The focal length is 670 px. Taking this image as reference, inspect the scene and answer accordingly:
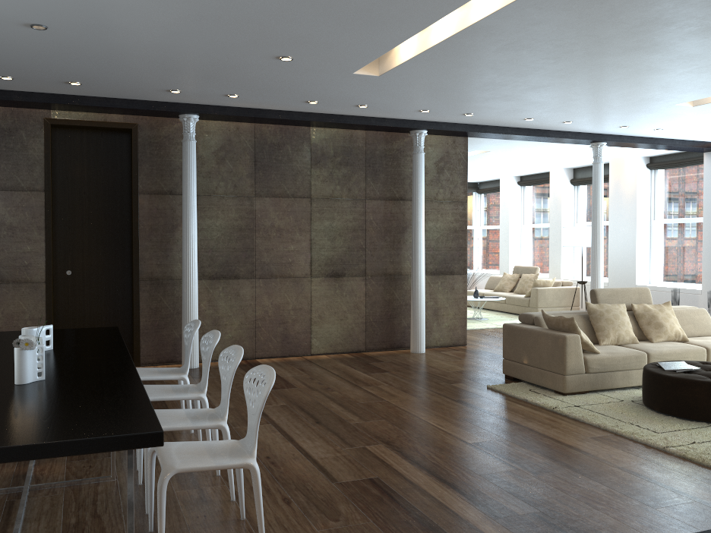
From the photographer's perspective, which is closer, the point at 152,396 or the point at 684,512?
the point at 684,512

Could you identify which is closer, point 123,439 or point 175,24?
point 123,439

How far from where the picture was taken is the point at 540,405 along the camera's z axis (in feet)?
19.6

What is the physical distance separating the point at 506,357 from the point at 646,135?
15.6 ft

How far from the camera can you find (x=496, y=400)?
20.4 feet

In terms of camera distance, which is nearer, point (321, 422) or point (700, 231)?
point (321, 422)

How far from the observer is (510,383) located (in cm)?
697

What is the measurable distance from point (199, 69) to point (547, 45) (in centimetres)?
298

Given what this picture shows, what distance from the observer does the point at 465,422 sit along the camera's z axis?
17.9ft

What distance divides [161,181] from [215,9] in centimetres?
368

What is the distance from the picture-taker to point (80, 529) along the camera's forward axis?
3385 millimetres

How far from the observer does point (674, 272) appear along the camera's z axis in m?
11.9

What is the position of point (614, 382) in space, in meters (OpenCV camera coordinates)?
(2.47, 1.11, 6.51)

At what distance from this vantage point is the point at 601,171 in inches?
388

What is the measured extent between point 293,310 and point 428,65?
3736 millimetres

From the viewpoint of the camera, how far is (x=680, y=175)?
11836 mm

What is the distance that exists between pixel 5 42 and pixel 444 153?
5.64 metres

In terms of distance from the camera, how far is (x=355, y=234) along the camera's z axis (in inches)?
344

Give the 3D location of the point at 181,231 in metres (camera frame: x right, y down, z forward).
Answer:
(-2.05, -0.42, 7.91)

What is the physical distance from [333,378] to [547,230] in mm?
9387

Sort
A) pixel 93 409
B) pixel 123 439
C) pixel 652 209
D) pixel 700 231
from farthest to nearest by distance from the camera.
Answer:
pixel 652 209 → pixel 700 231 → pixel 93 409 → pixel 123 439

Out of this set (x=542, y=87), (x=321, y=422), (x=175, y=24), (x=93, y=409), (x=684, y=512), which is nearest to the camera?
(x=93, y=409)

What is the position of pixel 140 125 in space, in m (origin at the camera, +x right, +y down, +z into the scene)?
(-2.48, -1.62, 7.68)
